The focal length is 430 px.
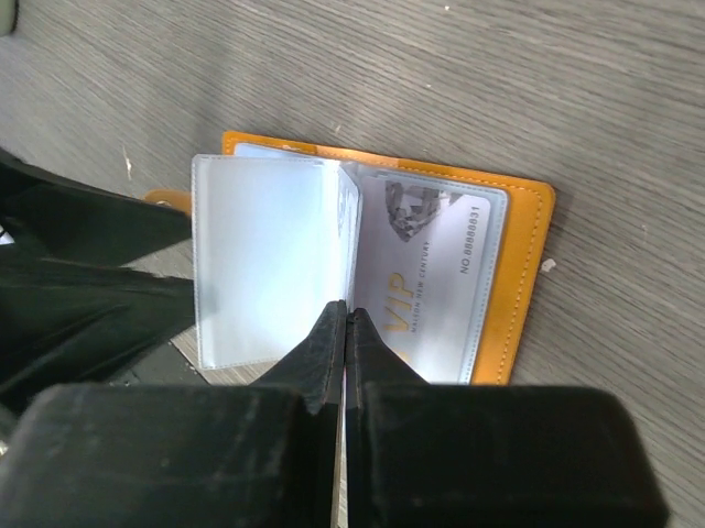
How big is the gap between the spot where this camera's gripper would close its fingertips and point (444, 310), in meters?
0.04

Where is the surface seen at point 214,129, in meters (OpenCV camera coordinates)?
(-0.077, -0.074, 0.235)

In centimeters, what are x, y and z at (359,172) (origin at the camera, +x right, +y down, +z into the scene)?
(0.2, -3.7, 17.6)

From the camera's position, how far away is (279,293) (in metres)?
0.18

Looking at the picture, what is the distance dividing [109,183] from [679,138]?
339 mm

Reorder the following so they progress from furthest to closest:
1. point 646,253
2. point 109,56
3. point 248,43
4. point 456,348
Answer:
point 109,56 > point 248,43 > point 456,348 > point 646,253

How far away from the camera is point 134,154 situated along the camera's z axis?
0.945 ft

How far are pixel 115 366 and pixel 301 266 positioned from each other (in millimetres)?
83

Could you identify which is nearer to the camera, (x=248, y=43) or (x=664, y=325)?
(x=664, y=325)

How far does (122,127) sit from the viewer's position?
0.29 meters

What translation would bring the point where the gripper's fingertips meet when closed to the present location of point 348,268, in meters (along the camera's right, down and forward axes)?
(0.001, -0.016, 0.005)

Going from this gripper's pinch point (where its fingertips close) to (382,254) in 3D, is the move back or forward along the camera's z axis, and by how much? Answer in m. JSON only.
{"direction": "forward", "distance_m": 0.027}

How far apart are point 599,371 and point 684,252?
46 mm

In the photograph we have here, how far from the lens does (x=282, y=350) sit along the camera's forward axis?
190mm

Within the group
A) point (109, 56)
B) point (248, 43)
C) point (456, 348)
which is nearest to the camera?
point (456, 348)

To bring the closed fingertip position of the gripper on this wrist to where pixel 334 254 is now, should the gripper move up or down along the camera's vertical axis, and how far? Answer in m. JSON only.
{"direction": "up", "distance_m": 0.021}

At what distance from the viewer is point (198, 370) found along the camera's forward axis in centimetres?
29.5

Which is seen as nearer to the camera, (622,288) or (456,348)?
(622,288)

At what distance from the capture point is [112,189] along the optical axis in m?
0.32

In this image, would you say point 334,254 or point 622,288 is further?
point 334,254

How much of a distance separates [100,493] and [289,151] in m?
0.19

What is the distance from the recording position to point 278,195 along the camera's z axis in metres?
0.18

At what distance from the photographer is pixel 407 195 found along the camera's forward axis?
0.543 ft

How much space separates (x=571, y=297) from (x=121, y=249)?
0.21 meters

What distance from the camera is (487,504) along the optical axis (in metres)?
0.03

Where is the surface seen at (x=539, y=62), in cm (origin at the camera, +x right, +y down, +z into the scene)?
(5.8, -6.4, 13.5)

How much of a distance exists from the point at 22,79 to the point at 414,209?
0.40m
